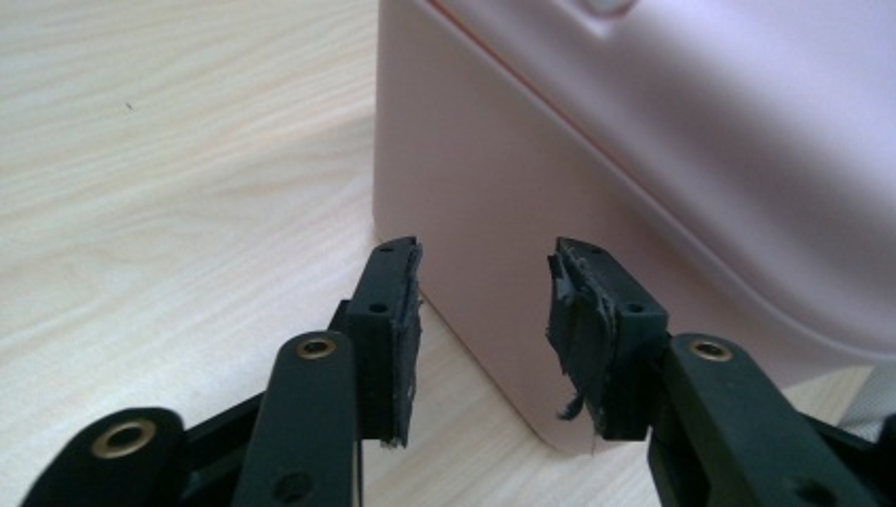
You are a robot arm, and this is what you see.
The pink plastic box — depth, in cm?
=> 8.2
